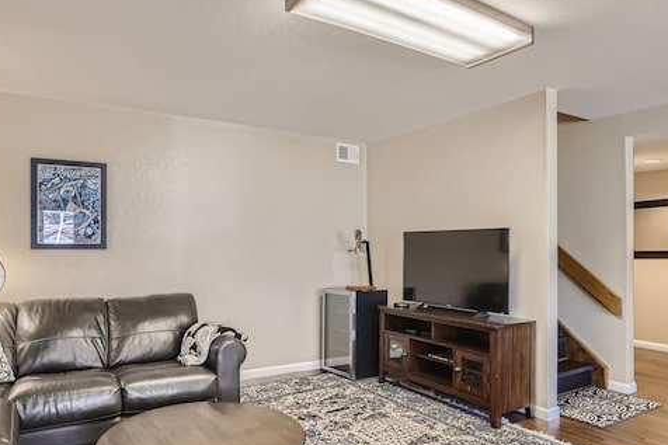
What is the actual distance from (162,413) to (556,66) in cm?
325

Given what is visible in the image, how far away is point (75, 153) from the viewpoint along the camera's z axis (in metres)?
3.72

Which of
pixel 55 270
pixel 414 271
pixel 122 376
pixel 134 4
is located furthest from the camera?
pixel 414 271

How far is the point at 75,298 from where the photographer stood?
3.49 m

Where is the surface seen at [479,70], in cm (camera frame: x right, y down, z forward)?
(98, -103, 328)

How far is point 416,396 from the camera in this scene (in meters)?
3.97

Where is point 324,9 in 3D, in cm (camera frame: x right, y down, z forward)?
(-5, -98, 217)

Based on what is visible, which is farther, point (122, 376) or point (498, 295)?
point (498, 295)

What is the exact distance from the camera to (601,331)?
4.55m

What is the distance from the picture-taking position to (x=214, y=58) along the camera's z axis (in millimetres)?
2952

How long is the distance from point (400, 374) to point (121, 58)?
3.38 m

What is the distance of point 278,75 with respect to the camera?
3.27 metres

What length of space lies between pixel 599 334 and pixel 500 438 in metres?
2.05

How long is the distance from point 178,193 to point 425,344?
104 inches

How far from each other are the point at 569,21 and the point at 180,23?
2.07 m

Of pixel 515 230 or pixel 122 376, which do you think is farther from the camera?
pixel 515 230

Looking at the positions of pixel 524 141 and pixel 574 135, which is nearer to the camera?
pixel 524 141

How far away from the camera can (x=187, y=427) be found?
7.07ft

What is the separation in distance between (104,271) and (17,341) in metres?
0.96

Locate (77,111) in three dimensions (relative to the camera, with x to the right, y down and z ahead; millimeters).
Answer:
(-2144, -925, 3753)

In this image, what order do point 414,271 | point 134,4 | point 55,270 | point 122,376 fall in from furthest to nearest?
point 414,271
point 55,270
point 122,376
point 134,4

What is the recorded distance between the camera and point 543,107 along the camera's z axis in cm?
370

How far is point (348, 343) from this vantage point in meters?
4.61
